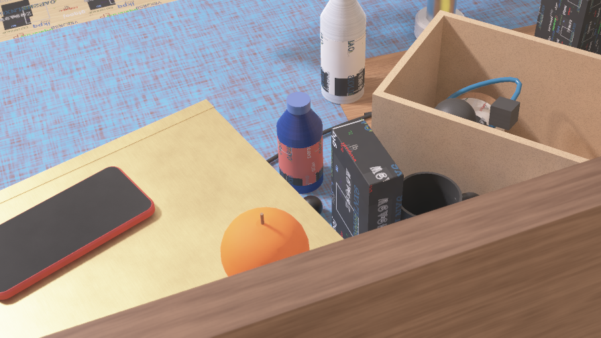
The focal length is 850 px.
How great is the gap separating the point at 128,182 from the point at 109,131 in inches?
21.14

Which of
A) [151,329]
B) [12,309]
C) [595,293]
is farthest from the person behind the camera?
[12,309]

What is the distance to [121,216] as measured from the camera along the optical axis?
69.0cm

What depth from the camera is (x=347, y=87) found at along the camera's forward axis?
48.69 inches

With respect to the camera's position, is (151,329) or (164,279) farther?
(164,279)

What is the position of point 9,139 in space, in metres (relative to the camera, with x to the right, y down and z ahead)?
(-0.422, -0.043, 1.228)

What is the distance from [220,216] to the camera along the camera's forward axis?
698 mm

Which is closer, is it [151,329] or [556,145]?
[151,329]

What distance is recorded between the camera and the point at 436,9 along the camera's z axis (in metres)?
1.318

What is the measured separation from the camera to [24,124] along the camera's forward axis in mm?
1251

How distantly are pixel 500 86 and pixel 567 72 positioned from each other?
97 mm

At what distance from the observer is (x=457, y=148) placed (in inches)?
38.99

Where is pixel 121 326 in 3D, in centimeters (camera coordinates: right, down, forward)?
(-5.4, 4.8, 25.7)

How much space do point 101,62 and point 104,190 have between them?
2.258 ft

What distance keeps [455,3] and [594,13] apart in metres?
0.261

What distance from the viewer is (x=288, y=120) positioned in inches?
41.85

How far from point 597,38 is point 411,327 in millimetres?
964

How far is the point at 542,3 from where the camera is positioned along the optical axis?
3.770 feet

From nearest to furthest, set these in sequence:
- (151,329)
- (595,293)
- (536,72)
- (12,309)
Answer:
1. (151,329)
2. (595,293)
3. (12,309)
4. (536,72)

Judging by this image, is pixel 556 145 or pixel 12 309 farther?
pixel 556 145

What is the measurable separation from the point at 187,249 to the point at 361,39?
0.599 meters

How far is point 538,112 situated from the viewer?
3.733ft

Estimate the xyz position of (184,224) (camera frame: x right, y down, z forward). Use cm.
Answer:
(-9.5, 4.6, 69.2)
